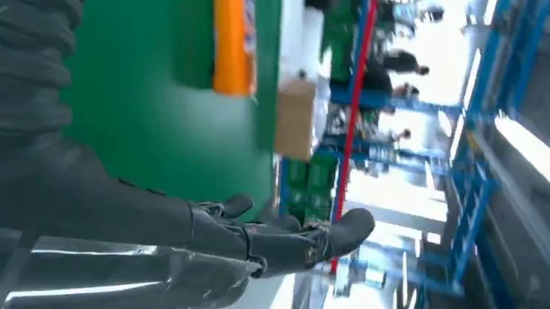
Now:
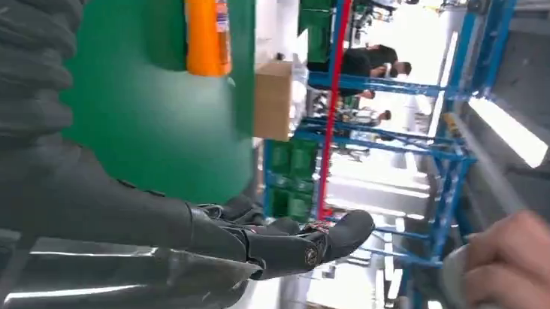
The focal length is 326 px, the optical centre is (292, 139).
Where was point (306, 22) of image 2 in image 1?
[328, 38]
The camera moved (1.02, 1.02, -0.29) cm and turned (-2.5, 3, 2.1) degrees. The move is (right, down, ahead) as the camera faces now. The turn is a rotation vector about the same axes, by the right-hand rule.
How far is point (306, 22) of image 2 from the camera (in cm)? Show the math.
Same point in image 1: (328, 38)
Lens distortion: small
With the camera's turn undone = (328, 38) rotated by (2.5, -3, -2.1) degrees = (307, 22)
Parallax in x = 307 − 306 = 1 px, too small to triangulate
Depth by eye ≈ 258.4 cm
